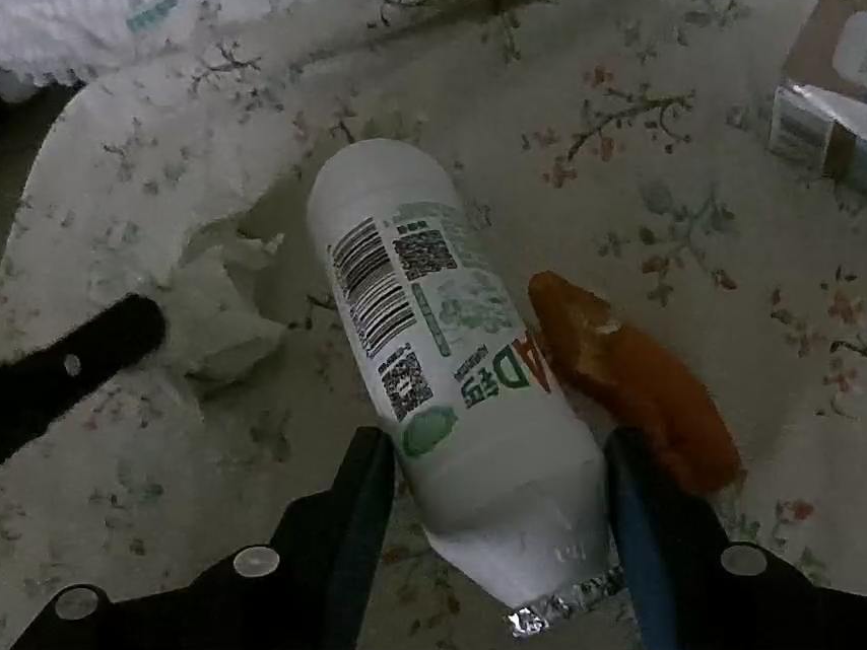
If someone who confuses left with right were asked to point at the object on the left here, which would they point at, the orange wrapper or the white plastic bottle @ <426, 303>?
the orange wrapper

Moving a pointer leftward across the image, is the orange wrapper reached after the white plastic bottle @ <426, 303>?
no

